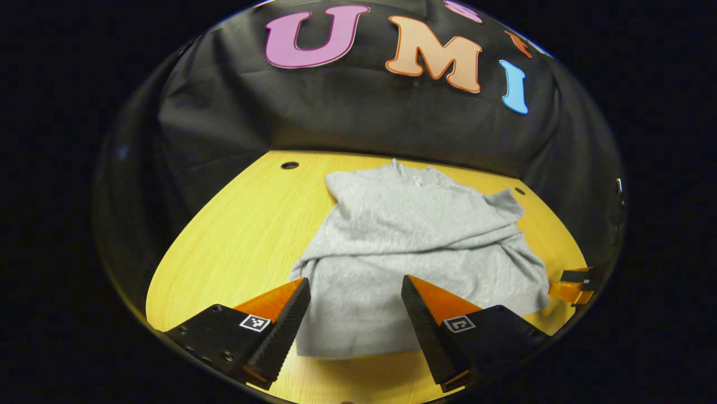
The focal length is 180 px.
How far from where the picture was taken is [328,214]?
0.282m

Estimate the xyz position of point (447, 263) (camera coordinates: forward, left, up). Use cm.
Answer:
(22.7, -13.0, -9.5)

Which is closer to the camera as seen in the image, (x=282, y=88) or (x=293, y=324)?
(x=293, y=324)

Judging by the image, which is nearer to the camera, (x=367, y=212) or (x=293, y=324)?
(x=293, y=324)

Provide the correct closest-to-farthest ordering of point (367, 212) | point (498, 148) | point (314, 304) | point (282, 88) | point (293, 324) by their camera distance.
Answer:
1. point (293, 324)
2. point (314, 304)
3. point (367, 212)
4. point (282, 88)
5. point (498, 148)

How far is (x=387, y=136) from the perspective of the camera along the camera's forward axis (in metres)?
0.507

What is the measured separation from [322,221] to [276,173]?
0.238 m

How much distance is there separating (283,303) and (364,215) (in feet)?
0.558

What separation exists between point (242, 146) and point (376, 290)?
2.017ft

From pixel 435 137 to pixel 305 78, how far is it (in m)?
0.448

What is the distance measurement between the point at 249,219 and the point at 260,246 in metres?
0.078

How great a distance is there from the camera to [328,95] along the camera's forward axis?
0.418 metres

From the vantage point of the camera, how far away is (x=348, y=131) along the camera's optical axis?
0.500m

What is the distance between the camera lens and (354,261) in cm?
21.9

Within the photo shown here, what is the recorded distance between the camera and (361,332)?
5.70 inches

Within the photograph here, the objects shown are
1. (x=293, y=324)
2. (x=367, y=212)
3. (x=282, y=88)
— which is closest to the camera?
(x=293, y=324)

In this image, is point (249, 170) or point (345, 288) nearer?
point (345, 288)

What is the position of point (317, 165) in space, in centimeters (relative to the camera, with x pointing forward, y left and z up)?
(47.6, 11.4, 12.8)

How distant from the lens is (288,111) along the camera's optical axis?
1.467 ft

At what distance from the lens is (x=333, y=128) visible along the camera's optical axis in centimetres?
49.4

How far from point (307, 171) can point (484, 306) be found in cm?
47.8

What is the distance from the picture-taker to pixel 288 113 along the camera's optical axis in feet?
1.481

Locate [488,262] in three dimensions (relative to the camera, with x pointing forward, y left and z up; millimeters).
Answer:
(218, -207, -102)
